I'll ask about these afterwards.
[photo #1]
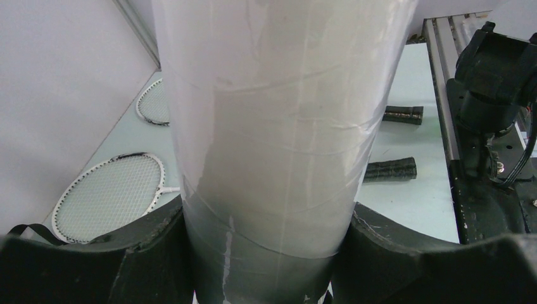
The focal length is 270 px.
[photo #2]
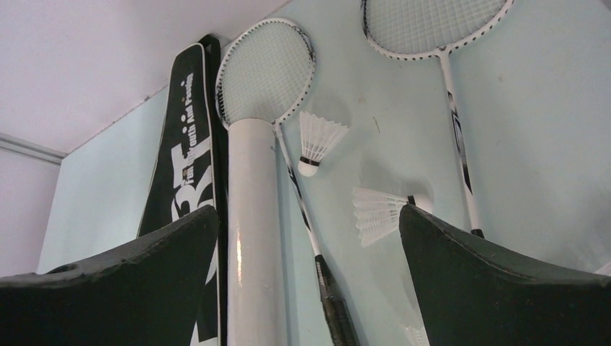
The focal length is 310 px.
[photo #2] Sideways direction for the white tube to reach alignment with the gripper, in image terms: right.
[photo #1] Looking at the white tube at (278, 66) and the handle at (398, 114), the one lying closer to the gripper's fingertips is the white tube.
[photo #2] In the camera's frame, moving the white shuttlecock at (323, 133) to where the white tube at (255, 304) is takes 76 mm left, 190 mm down and 41 mm back.
